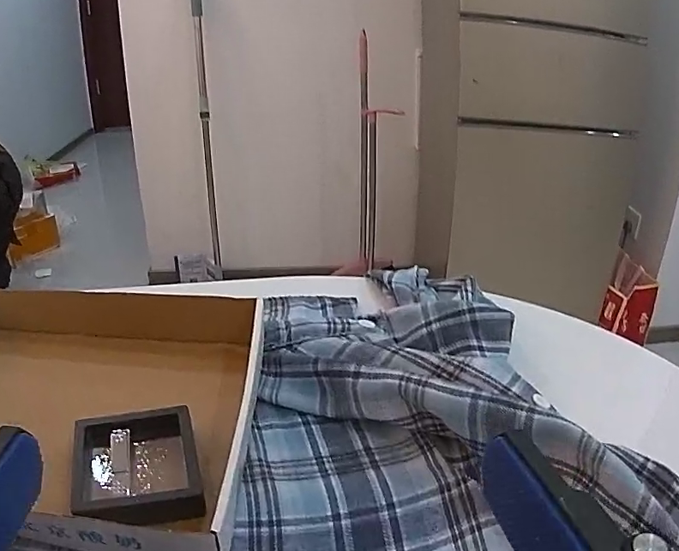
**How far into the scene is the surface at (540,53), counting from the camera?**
I'd estimate 1.09m.

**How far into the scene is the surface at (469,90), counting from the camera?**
I'd estimate 1.14m.

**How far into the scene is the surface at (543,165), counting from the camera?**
I'd estimate 1.23m.

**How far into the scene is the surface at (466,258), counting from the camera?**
I'd estimate 1.35m.

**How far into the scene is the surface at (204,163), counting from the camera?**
I'd estimate 1.66m.

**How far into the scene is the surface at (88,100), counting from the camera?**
I'd estimate 3.93m.

